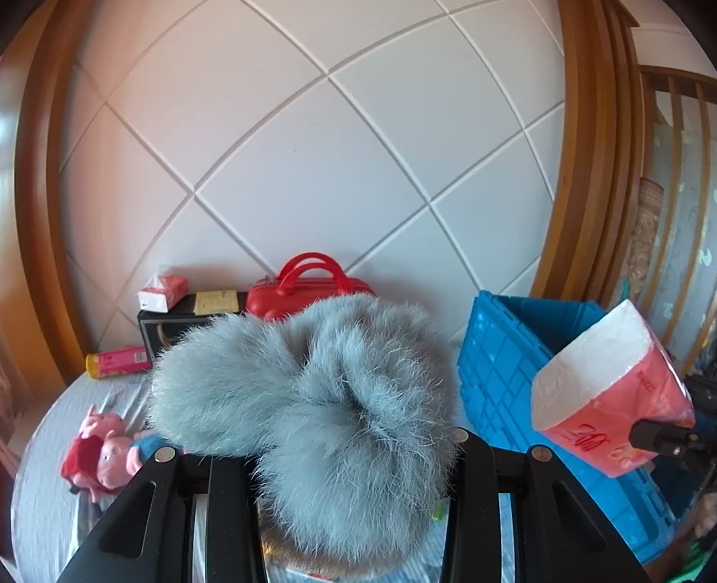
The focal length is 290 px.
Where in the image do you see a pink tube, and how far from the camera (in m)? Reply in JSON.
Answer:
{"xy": [120, 362], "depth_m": 0.548}

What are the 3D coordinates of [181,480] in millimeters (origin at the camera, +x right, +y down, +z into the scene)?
(-53, 56, 60)

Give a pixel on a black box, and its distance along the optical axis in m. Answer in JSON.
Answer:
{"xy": [173, 327], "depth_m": 0.571}

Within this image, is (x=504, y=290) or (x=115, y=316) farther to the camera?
(x=504, y=290)

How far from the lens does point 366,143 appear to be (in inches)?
25.12

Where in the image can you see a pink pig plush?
(108, 448)

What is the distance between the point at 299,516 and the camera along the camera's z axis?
4.8cm

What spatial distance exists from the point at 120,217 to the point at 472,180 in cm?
97.2

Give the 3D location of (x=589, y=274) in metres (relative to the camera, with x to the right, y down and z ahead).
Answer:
(0.831, -0.073, 0.791)

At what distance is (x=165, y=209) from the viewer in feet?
1.915

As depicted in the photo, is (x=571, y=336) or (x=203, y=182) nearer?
(x=203, y=182)

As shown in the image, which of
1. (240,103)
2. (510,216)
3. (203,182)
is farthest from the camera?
(510,216)

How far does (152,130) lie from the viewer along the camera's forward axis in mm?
489

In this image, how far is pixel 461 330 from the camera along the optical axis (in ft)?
3.105

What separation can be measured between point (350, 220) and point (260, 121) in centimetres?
34.0

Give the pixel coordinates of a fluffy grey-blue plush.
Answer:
(308,406)

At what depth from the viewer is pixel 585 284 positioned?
807 mm

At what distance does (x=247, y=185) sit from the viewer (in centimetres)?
61.9

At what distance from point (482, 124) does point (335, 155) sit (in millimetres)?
435

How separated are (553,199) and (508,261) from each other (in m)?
0.300

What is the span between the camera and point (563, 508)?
0.147ft
